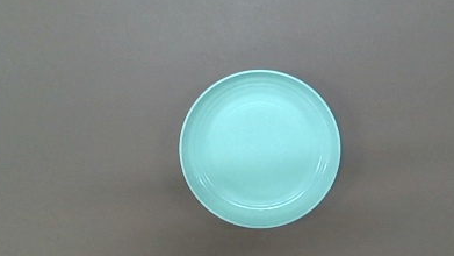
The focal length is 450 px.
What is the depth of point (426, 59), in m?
0.553
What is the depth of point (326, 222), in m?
0.591
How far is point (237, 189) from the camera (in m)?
0.579
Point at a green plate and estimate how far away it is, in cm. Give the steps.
Pixel: (259, 149)
Edges: (179, 148), (339, 148)
Size in the image = 339 - 179 = 160 px
Actual size ≈ 19.7 cm
Distance = focal length × actual size / size in the image = 450 × 19.7 / 160 = 55.4 cm
